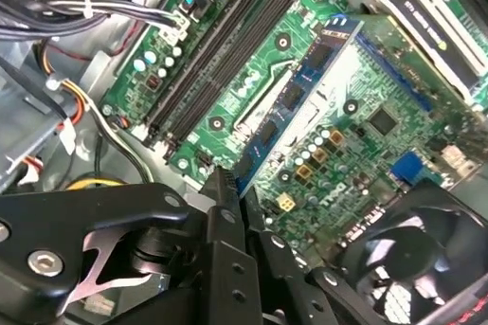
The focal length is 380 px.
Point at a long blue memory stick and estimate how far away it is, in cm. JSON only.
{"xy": [341, 29], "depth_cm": 14.3}
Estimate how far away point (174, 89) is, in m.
0.27
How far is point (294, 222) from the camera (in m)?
0.34
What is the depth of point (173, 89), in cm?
27.3
